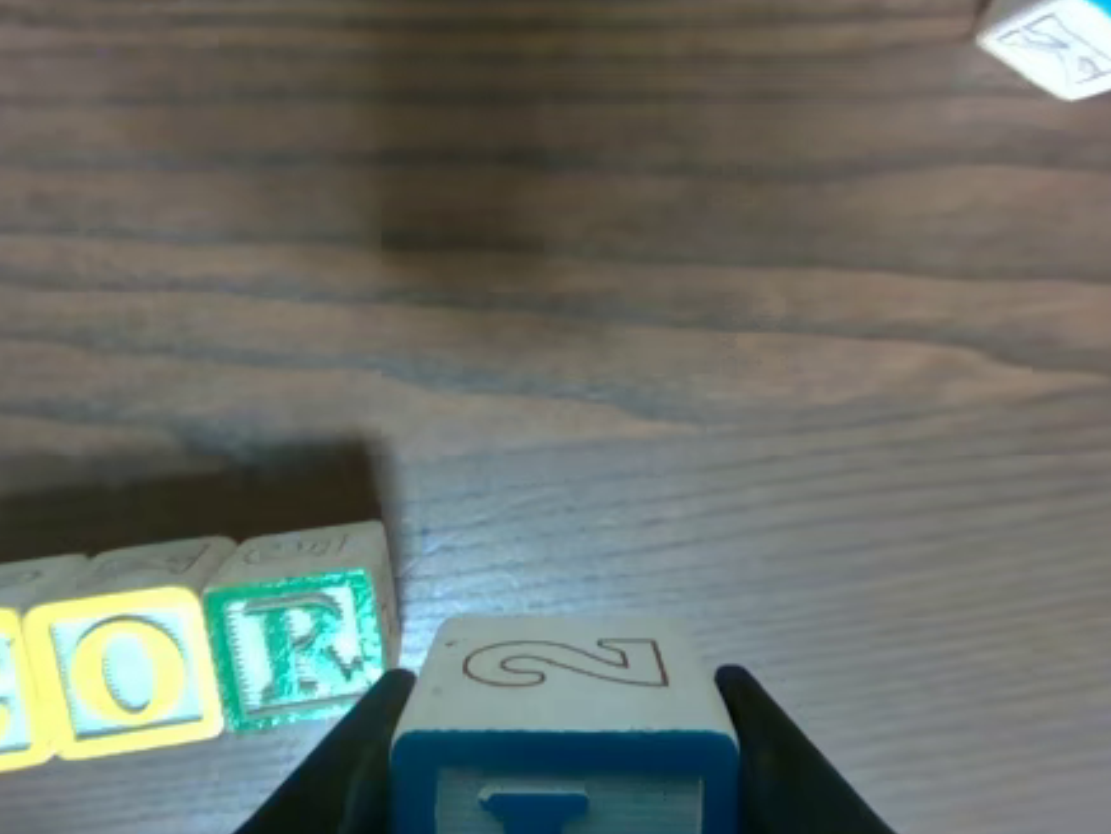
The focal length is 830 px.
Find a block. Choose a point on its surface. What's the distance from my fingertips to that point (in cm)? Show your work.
Where the fingertips would meet: at (541, 717), depth ≈ 9.5 cm
Block: at (563, 743), depth ≈ 7.3 cm
Forward = object depth - fingertip depth = 7.3 - 9.5 = -2.2 cm
Right of the fingertips ≈ 0.2 cm
Down from the fingertips ≈ -0.5 cm
Straight-line distance = sqrt(forward^2 + right^2 + down^2) = sqrt((-2.2)^2 + 0.2^2 + (-0.5)^2) = 2.3 cm
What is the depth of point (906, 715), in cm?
20.1
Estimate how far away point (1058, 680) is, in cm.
20.4
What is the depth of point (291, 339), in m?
0.170
